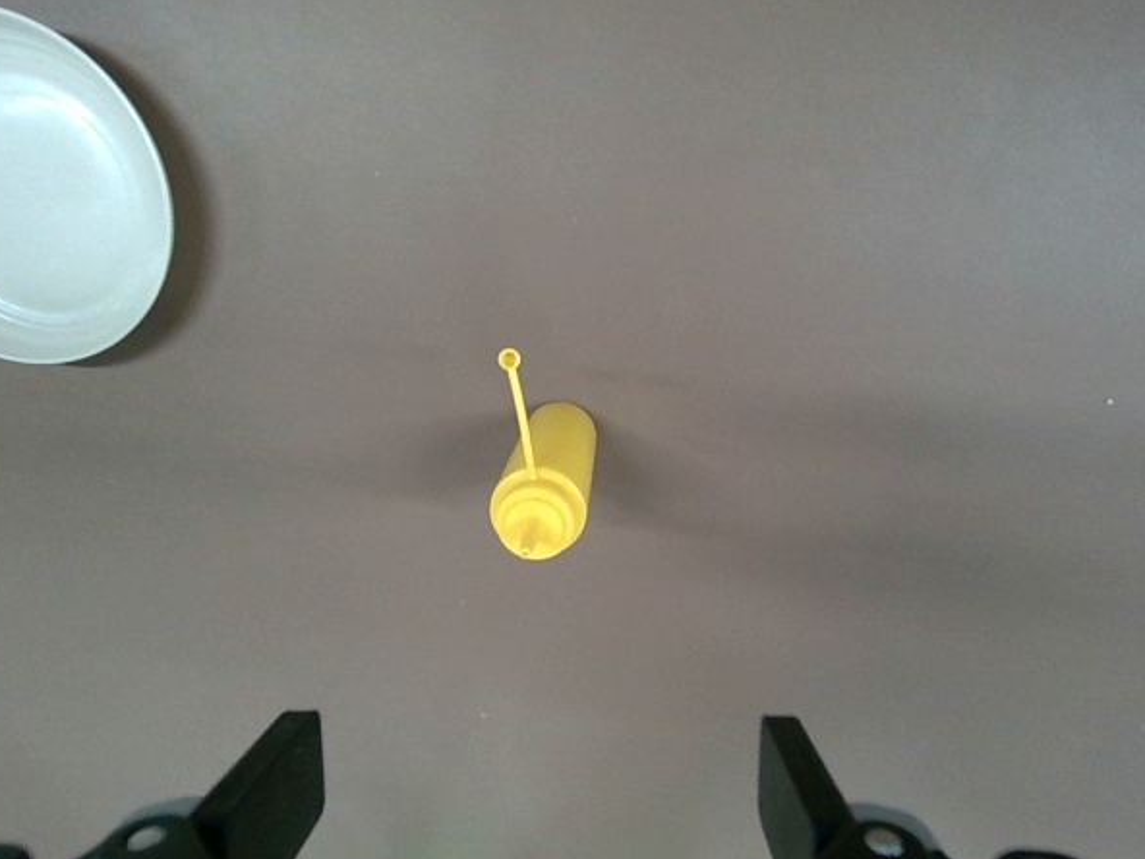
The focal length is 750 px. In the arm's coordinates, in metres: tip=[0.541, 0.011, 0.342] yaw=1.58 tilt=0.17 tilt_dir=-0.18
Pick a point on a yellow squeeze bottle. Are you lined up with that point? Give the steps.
Yellow squeeze bottle: pixel (538, 505)
Spot straight below the gripper: (591, 404)
Offset right in the image ≈ -0.021 m
Offset up in the image ≈ -0.018 m
Image right, in the arm's axes = (cos(yaw), sin(yaw)) = (cos(1.58), sin(1.58)) = (-0.009, 1.000)
Image up, in the arm's axes = (-sin(yaw), cos(yaw)) = (-1.000, -0.009)
Move = offset right * image right + offset up * image up = -0.021 * (-0.009, 1.000) + (-0.018) * (-1.000, -0.009) = (0.018, -0.021) m
Target = tip + move = (0.541, 0.011) + (0.018, -0.021) = (0.559, -0.010) m
Distance to move = sqrt(0.018^2 + (-0.021)^2) = 0.028 m
Lined up (within 0.02 m)? 0.028 >= 0.02, so no
